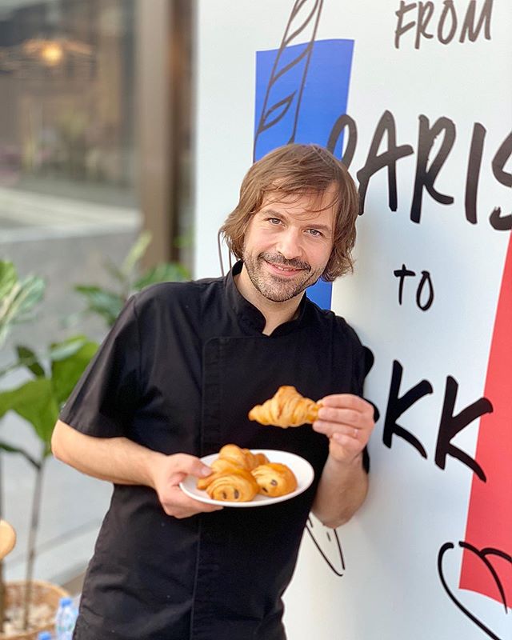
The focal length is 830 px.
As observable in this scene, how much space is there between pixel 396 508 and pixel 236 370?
345mm

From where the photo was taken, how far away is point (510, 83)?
1013 millimetres

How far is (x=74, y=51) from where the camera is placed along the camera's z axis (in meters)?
3.29

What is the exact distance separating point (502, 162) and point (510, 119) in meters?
0.05

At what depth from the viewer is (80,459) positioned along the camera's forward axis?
3.66 ft

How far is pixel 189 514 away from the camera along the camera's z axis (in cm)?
102

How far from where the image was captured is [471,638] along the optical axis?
1144 mm

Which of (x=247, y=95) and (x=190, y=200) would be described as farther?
(x=190, y=200)

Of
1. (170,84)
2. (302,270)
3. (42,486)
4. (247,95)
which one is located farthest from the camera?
(170,84)

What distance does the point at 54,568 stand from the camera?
3.06 meters

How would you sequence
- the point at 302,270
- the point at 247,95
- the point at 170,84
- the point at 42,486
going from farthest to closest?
1. the point at 170,84
2. the point at 42,486
3. the point at 247,95
4. the point at 302,270

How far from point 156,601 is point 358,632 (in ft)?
1.18

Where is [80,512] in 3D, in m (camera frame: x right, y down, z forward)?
(-0.71, 0.78, 3.37)

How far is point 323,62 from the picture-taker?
119 centimetres

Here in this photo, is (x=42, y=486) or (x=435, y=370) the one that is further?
(x=42, y=486)

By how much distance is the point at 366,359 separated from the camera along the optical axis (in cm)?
121

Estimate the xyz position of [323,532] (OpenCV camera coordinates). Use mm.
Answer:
(108, 341, 1329)

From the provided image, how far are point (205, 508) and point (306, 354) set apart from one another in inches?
9.5

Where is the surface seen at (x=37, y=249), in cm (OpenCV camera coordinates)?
(-109, -35, 412)

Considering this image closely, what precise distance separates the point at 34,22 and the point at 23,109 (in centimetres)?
44

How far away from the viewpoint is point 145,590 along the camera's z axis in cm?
112

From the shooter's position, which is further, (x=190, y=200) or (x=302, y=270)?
(x=190, y=200)

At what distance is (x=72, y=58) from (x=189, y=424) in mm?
2472
